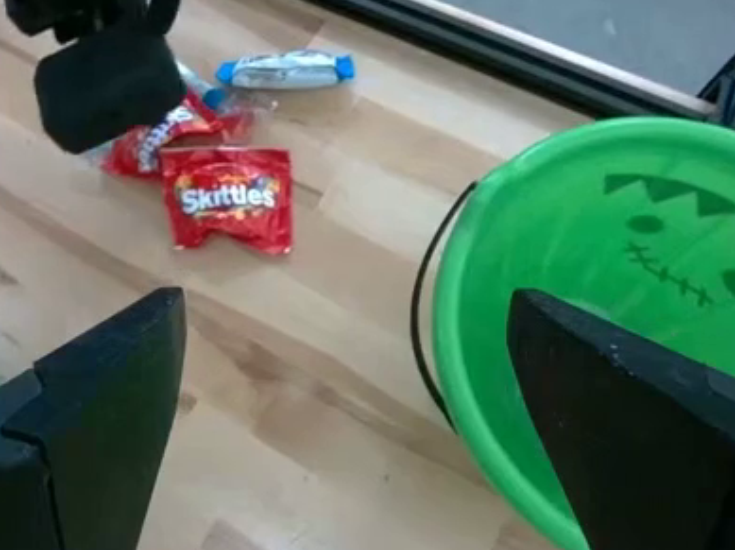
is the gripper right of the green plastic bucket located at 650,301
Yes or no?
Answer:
no
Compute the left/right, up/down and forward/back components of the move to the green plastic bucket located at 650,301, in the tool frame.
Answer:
17.2 centimetres to the right; 9.9 centimetres down; 19.2 centimetres forward
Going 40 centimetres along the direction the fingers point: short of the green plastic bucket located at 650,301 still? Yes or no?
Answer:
no
